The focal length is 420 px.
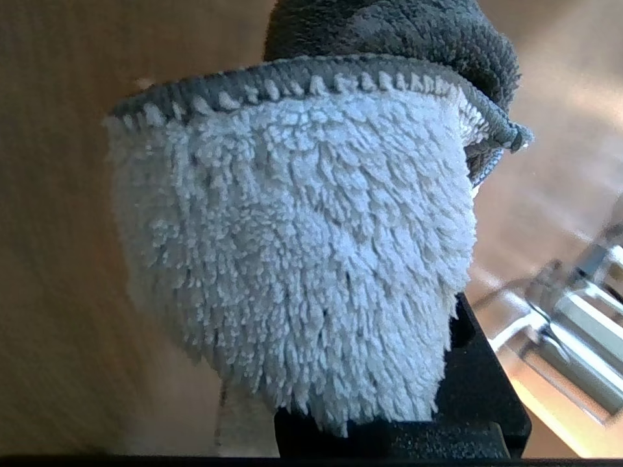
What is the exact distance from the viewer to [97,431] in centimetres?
29.5

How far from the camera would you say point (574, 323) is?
4.037ft

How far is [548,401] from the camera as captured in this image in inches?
51.07

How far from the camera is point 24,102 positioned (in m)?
0.18

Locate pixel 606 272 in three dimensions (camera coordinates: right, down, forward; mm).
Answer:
(926, 123, 1250)

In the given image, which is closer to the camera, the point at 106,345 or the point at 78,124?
the point at 78,124

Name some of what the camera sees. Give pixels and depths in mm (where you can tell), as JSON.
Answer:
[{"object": "cloth", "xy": [297, 259]}, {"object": "wooden floor", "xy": [12, 259], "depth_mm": 205}]

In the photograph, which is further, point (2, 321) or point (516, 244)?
point (516, 244)

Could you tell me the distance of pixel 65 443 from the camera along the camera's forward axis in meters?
0.28

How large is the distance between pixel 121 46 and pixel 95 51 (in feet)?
0.04

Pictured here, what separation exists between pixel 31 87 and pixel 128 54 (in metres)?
0.04

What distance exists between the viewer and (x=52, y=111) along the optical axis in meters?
0.18

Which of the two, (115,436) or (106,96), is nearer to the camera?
(106,96)

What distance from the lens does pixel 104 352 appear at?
0.26m

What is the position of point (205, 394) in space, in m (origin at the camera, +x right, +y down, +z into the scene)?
(-0.084, 0.128, 0.340)

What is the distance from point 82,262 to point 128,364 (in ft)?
0.29

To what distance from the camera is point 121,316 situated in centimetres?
25.6

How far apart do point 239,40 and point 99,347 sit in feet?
0.63
